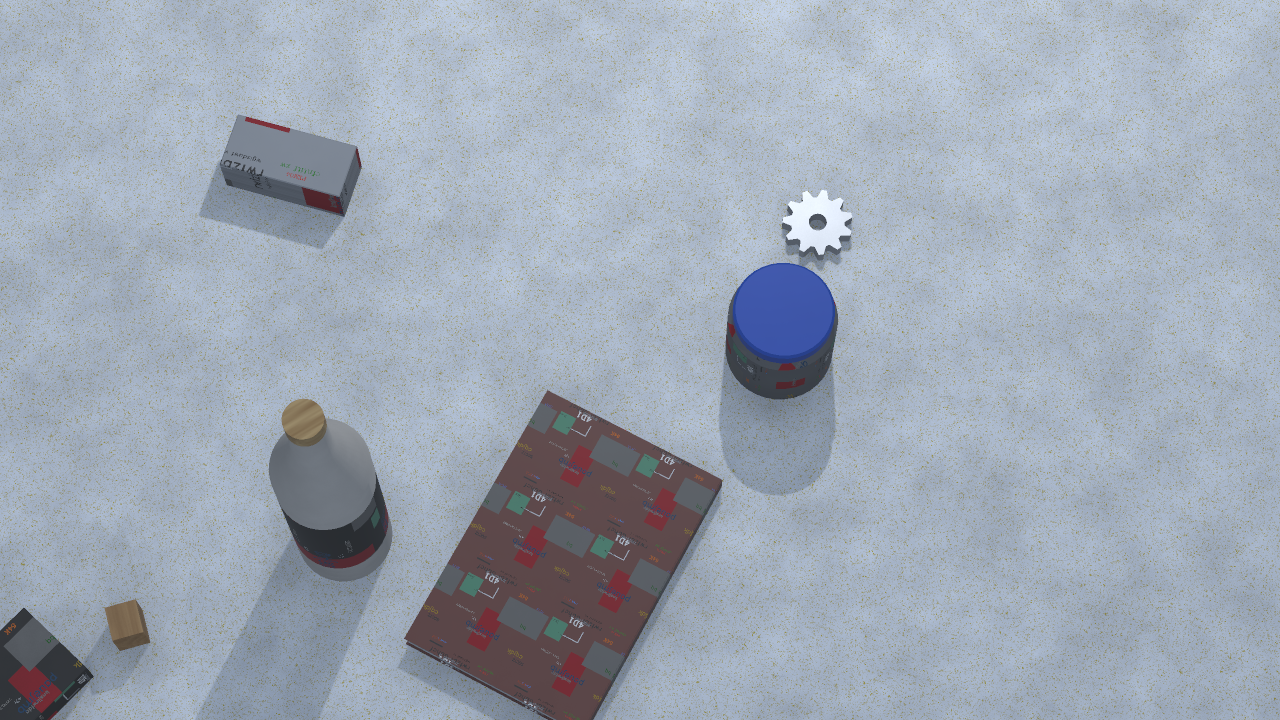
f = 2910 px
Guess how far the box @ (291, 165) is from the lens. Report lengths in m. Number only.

2.38

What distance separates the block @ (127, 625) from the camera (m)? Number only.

2.26

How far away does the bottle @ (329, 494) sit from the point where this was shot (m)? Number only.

2.12

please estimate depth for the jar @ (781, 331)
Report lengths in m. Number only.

2.27

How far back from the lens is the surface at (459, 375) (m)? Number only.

2.36

